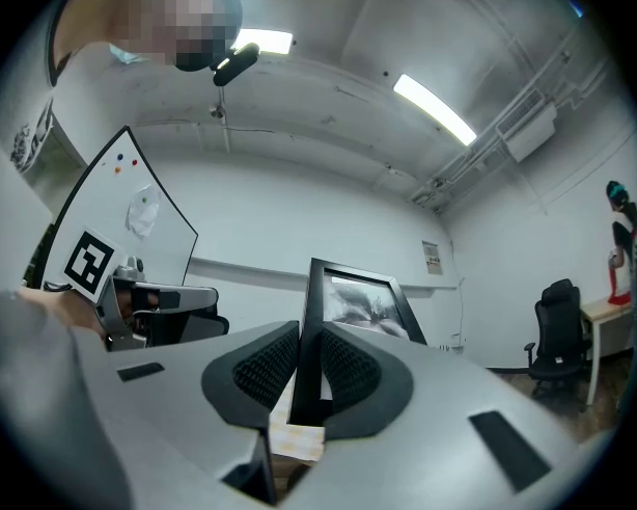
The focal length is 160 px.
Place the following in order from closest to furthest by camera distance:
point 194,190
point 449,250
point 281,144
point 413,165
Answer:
point 194,190, point 281,144, point 413,165, point 449,250

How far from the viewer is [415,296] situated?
2.087 meters

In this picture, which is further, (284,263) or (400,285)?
(400,285)

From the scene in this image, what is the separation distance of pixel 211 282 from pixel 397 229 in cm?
257.7

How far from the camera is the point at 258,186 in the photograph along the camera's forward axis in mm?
1810

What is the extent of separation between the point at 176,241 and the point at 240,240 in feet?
2.013

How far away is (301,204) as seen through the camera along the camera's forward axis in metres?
1.893

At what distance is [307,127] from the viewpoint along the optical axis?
176.3cm

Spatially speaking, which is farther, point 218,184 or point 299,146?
point 299,146

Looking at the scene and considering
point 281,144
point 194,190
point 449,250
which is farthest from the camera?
point 449,250

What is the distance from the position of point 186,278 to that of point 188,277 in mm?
26

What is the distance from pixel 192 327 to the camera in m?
0.900

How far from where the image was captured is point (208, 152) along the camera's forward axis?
5.832ft

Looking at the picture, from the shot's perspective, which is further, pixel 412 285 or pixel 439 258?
pixel 439 258

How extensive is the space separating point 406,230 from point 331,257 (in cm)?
142.3

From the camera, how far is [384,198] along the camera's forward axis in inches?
94.65

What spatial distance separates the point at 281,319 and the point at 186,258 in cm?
112.2

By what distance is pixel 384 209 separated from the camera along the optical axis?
230.7 centimetres

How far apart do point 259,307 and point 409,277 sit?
1925 millimetres

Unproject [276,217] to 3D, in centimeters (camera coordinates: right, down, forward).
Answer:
(-48.1, -42.8, 173.0)

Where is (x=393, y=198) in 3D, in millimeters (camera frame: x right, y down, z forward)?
(1306, -965, 2486)

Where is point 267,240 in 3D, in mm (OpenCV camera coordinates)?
(-545, -153, 1611)

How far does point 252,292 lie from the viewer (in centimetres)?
157.0
